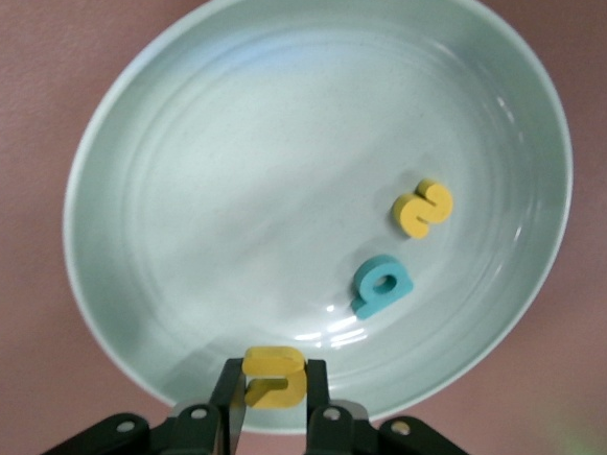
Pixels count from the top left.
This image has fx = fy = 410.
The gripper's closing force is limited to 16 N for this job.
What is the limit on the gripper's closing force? The closing force is limited to 16 N.
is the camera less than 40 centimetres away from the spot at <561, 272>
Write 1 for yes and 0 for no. 1
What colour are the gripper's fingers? The gripper's fingers are black.
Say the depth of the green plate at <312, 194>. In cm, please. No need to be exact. Approx. 17 centimetres
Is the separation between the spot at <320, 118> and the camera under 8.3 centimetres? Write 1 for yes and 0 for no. 0
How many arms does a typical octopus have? A typical octopus has eight arms.
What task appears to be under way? Moving character-shaped pieces with a gripper
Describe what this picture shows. A black gripper holds a yellow character-shaped piece over the edge of a pale green round dish that has a yellow piece and a teal piece in it, on a pinkish-brown surface.
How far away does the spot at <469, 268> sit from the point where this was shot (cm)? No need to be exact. Approx. 20 centimetres
